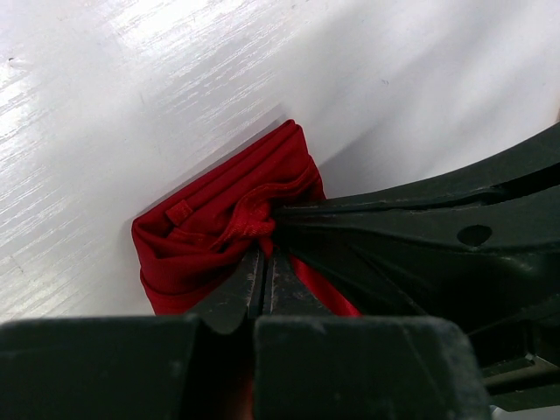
Input: Of the surface at <449, 282> and the surface at <241, 75>, which lies nearer to the camera? Reply in plain English.
Output: I'd say the surface at <449, 282>.
Input: Where along the depth axis is the surface at <239, 16>, counting from the camera? A rough figure will do. Reply in plain English.
Output: The depth is 117 mm.
Input: Can you tell me whether the surface at <123, 206> or the surface at <73, 61> is closer to the camera? Reply in plain English.
Output: the surface at <73, 61>
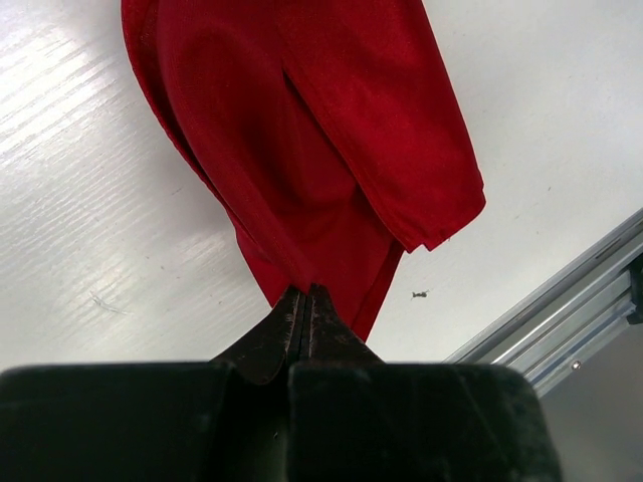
Input: Of the surface at <26, 230> and the surface at <550, 236>, which lies nearer to the camera? Reply in plain English.
Output: I'd say the surface at <26, 230>.
Input: Where along the depth axis is the surface at <292, 106>, counting from the camera? A rough figure will do. Reply in plain English.
Output: The depth is 170 mm.
Input: Can you tell me whether the surface at <290, 134> or the surface at <580, 285> is closer to the camera? Reply in plain English.
Output: the surface at <290, 134>
